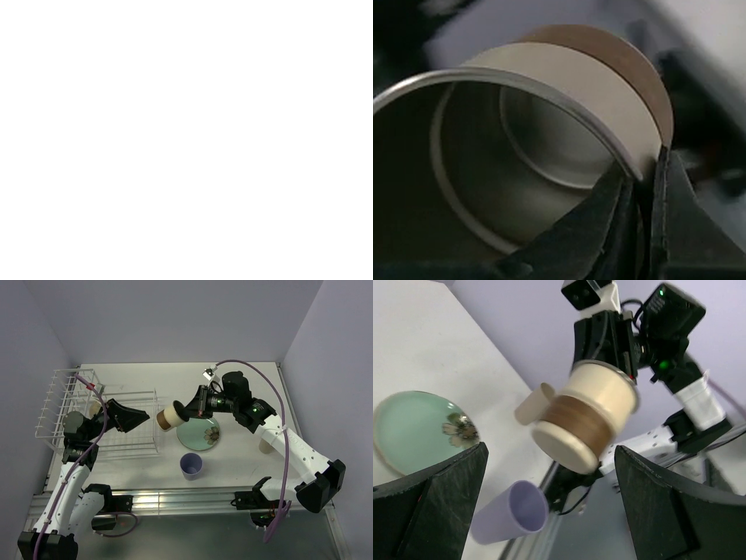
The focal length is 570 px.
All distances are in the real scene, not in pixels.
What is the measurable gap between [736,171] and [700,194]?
7.4 centimetres

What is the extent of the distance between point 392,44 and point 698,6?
0.404 metres

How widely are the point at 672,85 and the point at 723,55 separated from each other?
3.05 inches

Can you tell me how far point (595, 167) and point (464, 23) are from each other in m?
0.607

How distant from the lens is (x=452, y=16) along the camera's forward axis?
30.5cm

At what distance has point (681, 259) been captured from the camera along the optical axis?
3.05 inches

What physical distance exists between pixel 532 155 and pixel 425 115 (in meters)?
0.049

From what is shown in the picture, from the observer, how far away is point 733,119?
1.806 ft

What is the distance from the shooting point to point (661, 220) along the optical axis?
3.69 inches

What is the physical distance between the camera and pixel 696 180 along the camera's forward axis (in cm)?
60.7

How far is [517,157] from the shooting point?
20.2 cm

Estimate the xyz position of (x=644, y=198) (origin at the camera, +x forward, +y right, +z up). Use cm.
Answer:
(10.6, 1.6, -1.1)

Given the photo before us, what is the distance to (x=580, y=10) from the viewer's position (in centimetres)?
82.1

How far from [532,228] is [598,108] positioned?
7.2cm

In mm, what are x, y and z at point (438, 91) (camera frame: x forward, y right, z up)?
(162, -32, 14)

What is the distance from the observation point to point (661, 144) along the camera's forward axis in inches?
5.85

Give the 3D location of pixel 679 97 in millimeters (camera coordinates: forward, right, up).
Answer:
(604, 130, 46)

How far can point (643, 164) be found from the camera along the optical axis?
0.418 ft
